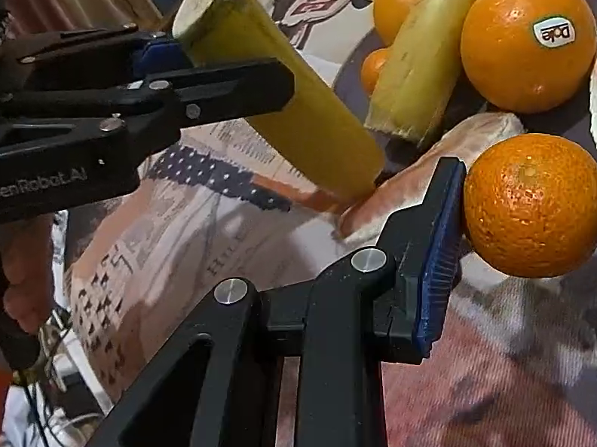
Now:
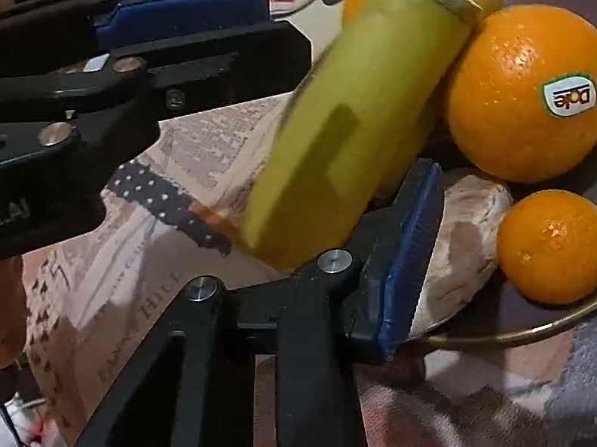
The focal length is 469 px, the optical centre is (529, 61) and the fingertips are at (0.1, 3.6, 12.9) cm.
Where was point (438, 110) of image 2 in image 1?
[456, 56]
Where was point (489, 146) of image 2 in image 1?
[497, 73]
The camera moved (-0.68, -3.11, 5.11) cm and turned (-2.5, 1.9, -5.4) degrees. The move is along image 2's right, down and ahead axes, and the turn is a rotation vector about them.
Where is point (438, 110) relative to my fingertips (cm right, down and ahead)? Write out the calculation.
In image 1: (456, 56)
Lens distortion: small
Without the rotation = (456, 56) rotated by (2.5, -1.9, 5.4) degrees = (442, 28)
Shift in y = 28 - 110 = -82 px
Pixels from centre = 28 - 61 = -33 px
Depth = (focal length · move down - pixels from centre · move ahead) / shift = (469 · (-3.11) - (-33) · 5.11) / (-82) = (-1458.59 - (-168.63)) / (-82) = -1289.96 / (-82) = 15.7 cm
Right of the camera = (x - centre x) · depth / focal length = (438 - 529) · 15.7 / 469 = -3.0 cm
Down from the camera = (y - centre y) · depth / focal length = (110 - 61) · 15.7 / 469 = 1.6 cm
From the fingertips = (right, down, depth) - fingertips = (-3.0, 1.6, 15.7) - (0.1, 3.6, 12.9) = (-3.1, -2.0, 2.8) cm
Would closing now pinch that exact spot? no
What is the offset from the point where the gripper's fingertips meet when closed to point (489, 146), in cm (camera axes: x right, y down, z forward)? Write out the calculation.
In image 1: (497, 73)
Lens distortion: small
Without the rotation = (497, 73) rotated by (2.5, -1.9, 5.4) degrees = (481, 49)
Shift in y = 49 - 146 = -97 px
Pixels from centre = 49 - 61 = -12 px
Depth = (focal length · move down - pixels from centre · move ahead) / shift = (469 · (-3.11) - (-12) · 5.11) / (-97) = (-1458.59 - (-61.32)) / (-97) = -1397.27 / (-97) = 14.4 cm
Right of the camera = (x - centre x) · depth / focal length = (489 - 529) · 14.4 / 469 = -1.2 cm
Down from the camera = (y - centre y) · depth / focal length = (146 - 61) · 14.4 / 469 = 2.6 cm
From the fingertips = (right, down, depth) - fingertips = (-1.2, 2.6, 14.4) - (0.1, 3.6, 12.9) = (-1.3, -1.0, 1.5) cm
Would closing now pinch that exact spot? no
